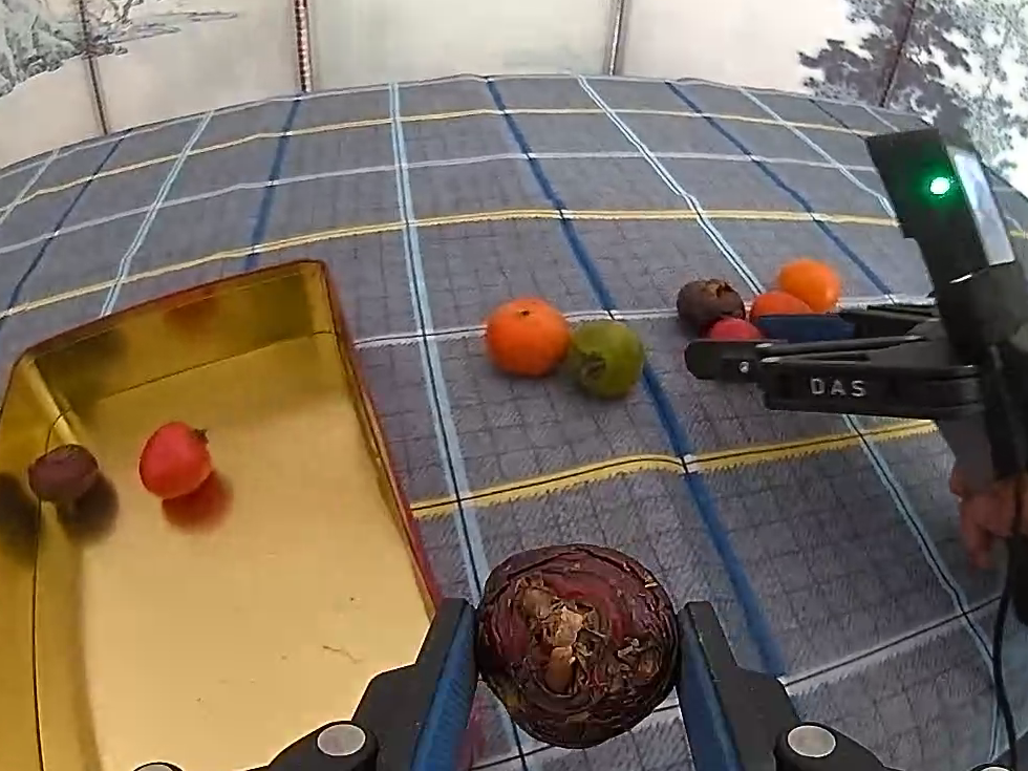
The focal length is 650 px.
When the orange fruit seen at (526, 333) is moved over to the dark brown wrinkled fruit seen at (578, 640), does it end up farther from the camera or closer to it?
closer

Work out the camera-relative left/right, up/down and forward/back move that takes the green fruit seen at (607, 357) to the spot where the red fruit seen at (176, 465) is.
left 17.8 cm, then down 4.7 cm, then back 5.6 cm

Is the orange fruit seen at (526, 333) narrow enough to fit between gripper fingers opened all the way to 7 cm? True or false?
true

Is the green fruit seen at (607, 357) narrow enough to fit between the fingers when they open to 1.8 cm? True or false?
false

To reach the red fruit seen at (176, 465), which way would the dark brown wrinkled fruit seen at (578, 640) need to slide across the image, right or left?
left

